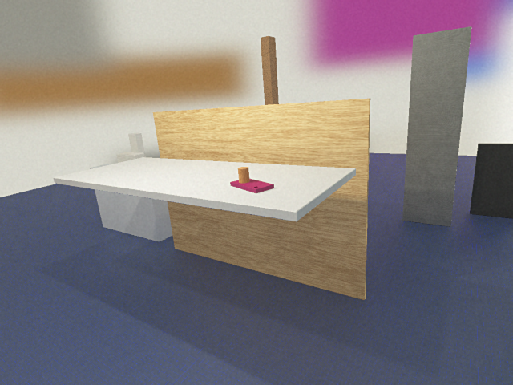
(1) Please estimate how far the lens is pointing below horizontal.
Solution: 16 degrees
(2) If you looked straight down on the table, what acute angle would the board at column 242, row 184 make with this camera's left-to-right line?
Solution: 53 degrees
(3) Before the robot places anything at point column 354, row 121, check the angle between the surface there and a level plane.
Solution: 90 degrees
